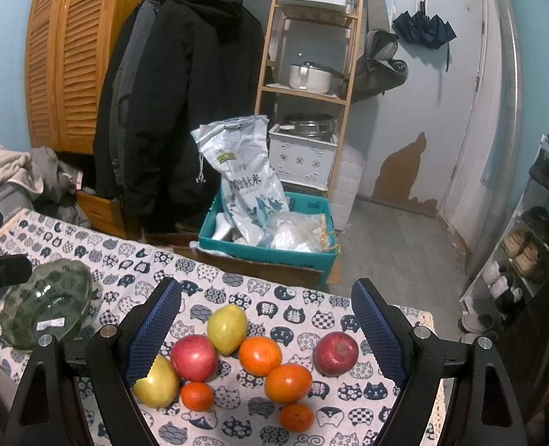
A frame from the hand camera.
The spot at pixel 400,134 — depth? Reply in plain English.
139 centimetres or so.
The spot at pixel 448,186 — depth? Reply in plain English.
149 centimetres or so.
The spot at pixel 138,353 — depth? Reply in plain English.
7 centimetres or so.
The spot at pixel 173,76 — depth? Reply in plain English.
55 centimetres or so.
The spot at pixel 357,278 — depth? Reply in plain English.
105 centimetres or so.
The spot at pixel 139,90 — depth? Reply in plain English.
53 centimetres or so.
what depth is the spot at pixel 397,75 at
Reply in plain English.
Approximately 61 centimetres.
